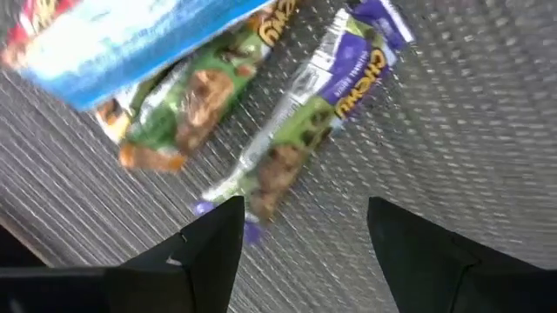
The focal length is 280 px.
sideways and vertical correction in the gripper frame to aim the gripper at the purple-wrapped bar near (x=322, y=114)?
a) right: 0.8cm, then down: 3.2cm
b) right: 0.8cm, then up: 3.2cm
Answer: b
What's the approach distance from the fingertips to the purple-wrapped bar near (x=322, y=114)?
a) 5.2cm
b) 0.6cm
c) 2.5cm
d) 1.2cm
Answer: c
